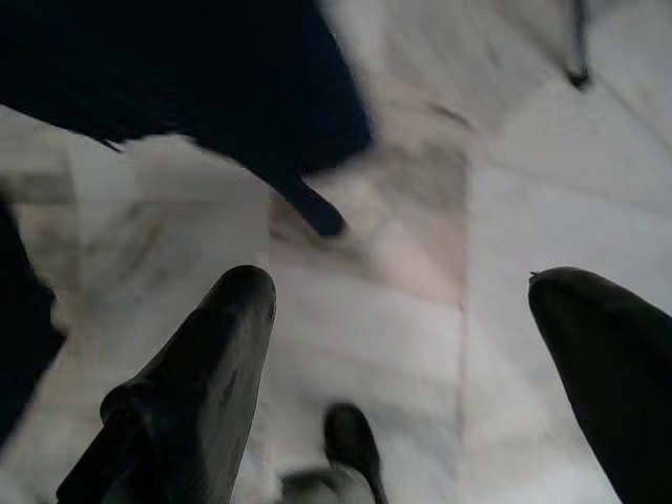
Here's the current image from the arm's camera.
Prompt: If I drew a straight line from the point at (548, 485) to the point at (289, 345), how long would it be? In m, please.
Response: ~0.405 metres.

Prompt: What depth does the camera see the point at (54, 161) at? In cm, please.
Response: ~79.7 centimetres.

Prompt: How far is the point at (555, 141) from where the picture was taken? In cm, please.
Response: ~61.9 centimetres.

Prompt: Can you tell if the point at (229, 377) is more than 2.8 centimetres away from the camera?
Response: Yes.

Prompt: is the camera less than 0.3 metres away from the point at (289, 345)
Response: No.

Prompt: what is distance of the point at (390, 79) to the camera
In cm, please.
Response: ~66.4 centimetres.

